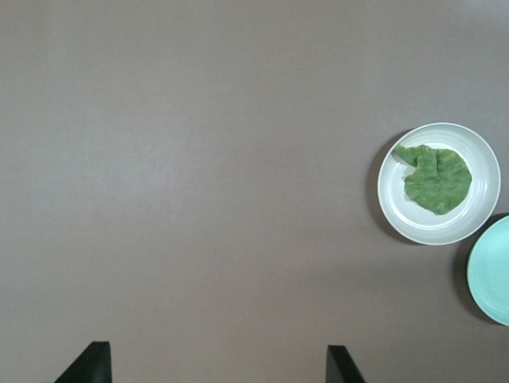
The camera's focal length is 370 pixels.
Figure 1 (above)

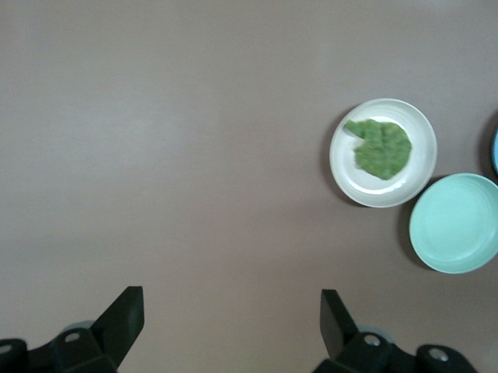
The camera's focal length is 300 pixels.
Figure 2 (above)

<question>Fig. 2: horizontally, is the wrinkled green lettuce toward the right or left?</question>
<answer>right</answer>
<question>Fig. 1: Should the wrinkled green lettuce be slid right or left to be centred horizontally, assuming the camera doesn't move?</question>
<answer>left</answer>
